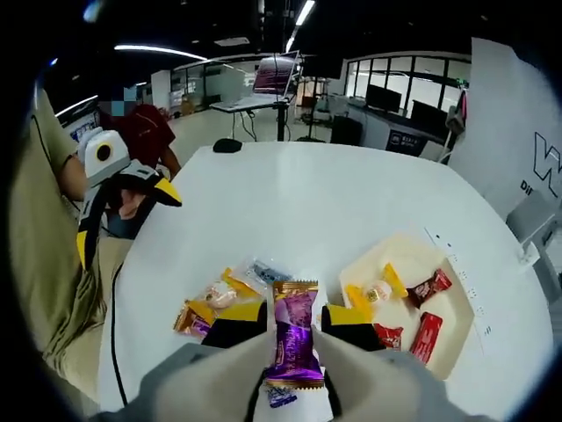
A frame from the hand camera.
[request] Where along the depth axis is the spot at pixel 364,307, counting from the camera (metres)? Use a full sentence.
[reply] From where the picture was taken, the spot at pixel 364,307 is about 0.175 m away.
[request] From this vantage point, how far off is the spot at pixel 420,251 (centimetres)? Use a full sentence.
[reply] The depth of the spot at pixel 420,251 is 23.0 cm.
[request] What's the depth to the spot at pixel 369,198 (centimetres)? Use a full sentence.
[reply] Measured from the camera, the spot at pixel 369,198 is 36.8 cm away.
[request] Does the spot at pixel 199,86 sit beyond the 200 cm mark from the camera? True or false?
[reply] true
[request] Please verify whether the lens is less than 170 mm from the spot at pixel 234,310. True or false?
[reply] true
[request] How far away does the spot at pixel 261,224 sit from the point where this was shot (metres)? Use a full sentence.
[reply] Relative to the camera, the spot at pixel 261,224 sits at a depth of 0.291 m.
